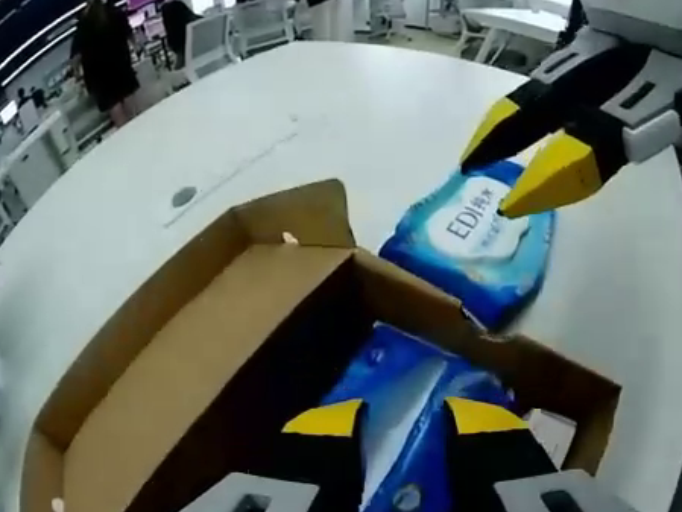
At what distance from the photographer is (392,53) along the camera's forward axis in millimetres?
702

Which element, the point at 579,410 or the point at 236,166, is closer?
the point at 579,410

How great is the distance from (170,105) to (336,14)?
3311 mm

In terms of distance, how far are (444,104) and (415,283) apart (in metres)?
0.433

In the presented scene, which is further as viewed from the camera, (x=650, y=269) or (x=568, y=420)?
(x=650, y=269)

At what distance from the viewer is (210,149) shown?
1.517 ft

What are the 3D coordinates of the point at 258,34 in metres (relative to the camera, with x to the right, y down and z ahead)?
(-0.933, -2.155, 2.566)

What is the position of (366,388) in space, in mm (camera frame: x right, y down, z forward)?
(12, 69, 158)

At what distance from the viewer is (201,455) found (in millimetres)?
123

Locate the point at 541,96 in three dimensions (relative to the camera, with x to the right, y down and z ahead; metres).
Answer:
(0.099, -0.085, 0.128)

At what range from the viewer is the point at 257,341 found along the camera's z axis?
0.142 meters

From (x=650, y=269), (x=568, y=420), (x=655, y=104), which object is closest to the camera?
(x=655, y=104)

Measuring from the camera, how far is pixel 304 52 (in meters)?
0.814

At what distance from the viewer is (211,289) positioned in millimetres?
251

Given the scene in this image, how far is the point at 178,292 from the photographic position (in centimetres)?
24.9

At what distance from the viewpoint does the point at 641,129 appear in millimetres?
79

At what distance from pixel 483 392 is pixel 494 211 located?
0.548ft

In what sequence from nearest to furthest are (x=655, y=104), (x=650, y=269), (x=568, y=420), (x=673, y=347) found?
(x=655, y=104) < (x=568, y=420) < (x=673, y=347) < (x=650, y=269)

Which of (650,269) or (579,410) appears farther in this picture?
(650,269)

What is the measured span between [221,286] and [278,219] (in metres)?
0.072

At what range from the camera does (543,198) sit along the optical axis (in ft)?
0.372

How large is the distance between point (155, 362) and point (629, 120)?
1.000 feet
